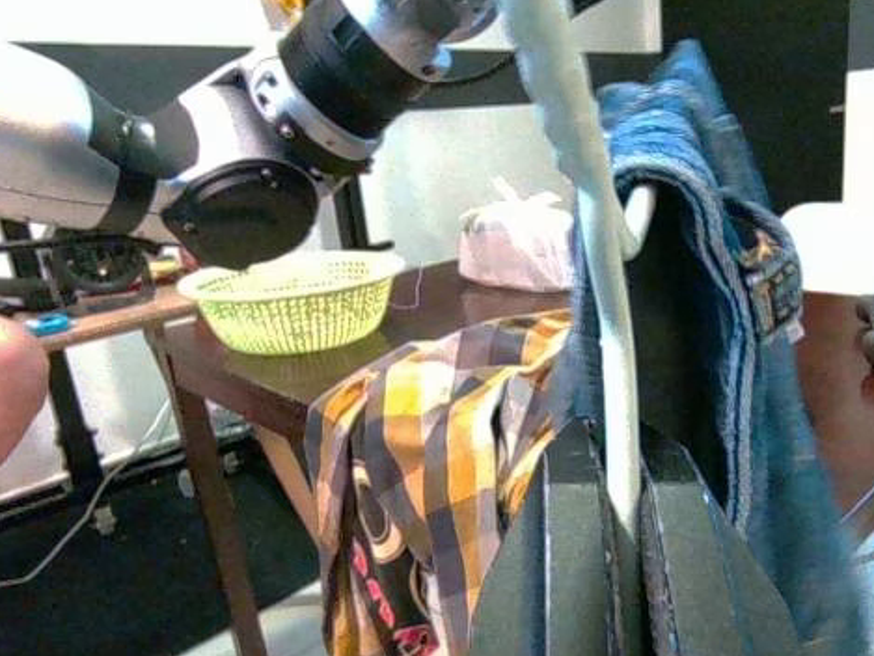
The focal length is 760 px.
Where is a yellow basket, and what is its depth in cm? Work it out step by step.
Pixel: (306, 302)
Endpoints: (205, 318), (389, 288)
Apparent size = √((389 - 205)² + (318 - 288)²) = 186 px
Real size ≈ 22.7 cm
Distance from the camera = focal length × real size / apparent size = 760 × 22.7 / 186 = 92.8 cm
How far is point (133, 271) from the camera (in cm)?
119.1
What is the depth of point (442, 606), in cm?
63.1
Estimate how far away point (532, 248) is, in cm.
106.2
